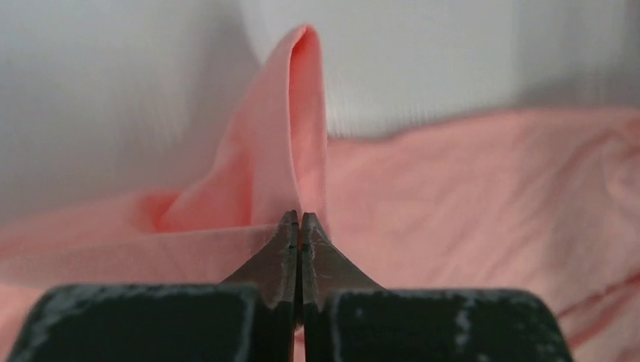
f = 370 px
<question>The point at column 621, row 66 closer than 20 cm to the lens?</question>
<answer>no</answer>
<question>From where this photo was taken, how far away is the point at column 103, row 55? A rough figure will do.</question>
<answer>about 18 cm</answer>
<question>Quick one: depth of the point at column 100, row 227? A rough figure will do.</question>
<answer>about 19 cm</answer>
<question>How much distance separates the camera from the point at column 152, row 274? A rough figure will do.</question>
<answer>about 19 cm</answer>
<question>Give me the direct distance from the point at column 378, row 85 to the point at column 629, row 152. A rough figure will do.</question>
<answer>about 27 cm</answer>
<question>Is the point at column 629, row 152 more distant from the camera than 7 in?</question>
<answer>yes</answer>
